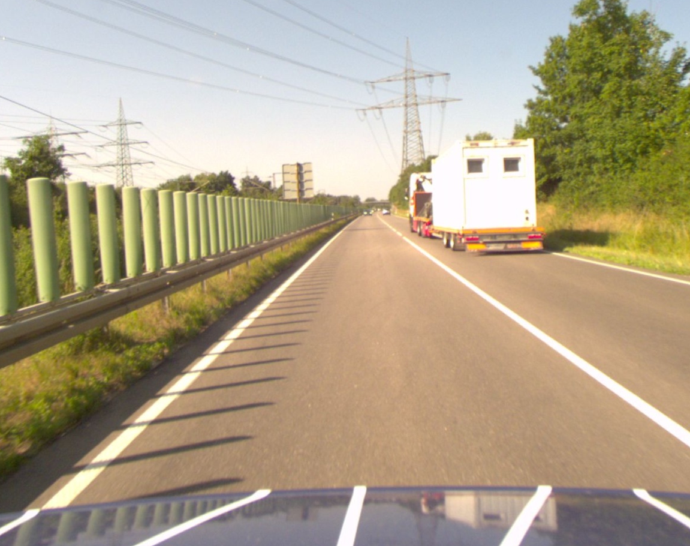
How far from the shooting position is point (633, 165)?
21229mm

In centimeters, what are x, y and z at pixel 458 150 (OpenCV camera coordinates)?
(359, -389, 1682)

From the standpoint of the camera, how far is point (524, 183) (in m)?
15.2

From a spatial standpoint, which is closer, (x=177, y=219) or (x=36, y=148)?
(x=177, y=219)

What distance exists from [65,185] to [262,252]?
63906mm

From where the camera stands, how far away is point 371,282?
12.5 meters

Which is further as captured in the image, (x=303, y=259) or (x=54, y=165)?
(x=54, y=165)

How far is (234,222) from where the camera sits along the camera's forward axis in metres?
13.2

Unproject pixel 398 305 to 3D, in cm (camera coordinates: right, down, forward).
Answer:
(94, 53, 952)

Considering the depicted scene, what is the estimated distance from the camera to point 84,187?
236ft

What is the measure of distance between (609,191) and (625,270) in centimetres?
1147

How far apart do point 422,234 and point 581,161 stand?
900 centimetres

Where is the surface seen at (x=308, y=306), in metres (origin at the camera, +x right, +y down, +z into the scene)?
(-0.63, 0.56, 9.80)

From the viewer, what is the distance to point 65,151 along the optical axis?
199 ft

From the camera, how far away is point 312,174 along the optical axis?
3915 cm

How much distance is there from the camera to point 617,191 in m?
22.2

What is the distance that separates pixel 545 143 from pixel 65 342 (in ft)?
44.1

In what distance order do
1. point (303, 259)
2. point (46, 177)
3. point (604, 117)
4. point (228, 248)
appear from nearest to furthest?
1. point (228, 248)
2. point (303, 259)
3. point (604, 117)
4. point (46, 177)

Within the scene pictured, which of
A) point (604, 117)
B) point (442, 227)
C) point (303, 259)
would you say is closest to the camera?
point (303, 259)

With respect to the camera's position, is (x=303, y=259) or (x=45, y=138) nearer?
(x=303, y=259)

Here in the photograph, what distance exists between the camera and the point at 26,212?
5222 mm

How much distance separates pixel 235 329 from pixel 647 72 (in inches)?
860

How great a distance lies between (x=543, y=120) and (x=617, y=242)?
12295 millimetres
